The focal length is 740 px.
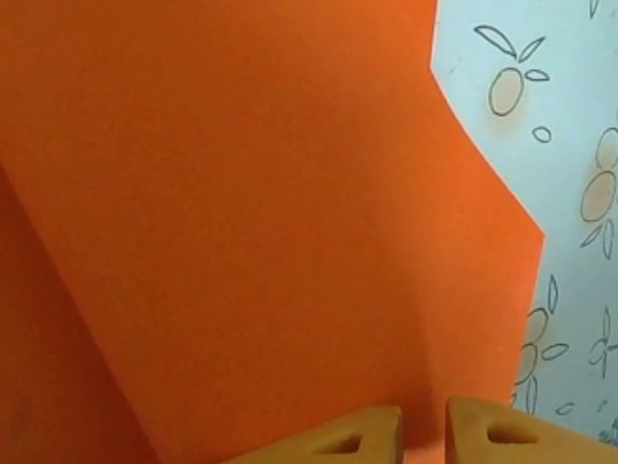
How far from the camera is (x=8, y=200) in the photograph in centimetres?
7.0

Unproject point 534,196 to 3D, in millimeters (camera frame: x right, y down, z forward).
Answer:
(41, -6, 129)

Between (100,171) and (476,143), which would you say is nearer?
(100,171)

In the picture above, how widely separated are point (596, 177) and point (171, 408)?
97 millimetres

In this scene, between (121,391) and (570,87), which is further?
(570,87)

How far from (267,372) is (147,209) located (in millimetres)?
24

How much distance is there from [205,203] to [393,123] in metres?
0.024

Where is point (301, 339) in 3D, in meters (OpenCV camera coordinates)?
(-0.001, 0.012, 0.086)

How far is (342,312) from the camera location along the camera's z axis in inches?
3.43

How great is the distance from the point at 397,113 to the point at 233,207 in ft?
0.072

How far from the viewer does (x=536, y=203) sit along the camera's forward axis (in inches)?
5.14

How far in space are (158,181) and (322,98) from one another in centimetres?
1.9

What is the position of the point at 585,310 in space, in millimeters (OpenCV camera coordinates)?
(60, 17, 156)

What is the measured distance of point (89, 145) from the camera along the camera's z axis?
70 millimetres

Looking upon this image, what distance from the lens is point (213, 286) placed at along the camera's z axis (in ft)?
0.261

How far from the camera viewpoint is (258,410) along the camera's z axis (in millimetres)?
87

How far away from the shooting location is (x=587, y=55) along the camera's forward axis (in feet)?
0.412

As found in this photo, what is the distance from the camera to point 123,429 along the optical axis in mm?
85

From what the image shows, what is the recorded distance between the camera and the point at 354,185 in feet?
0.271
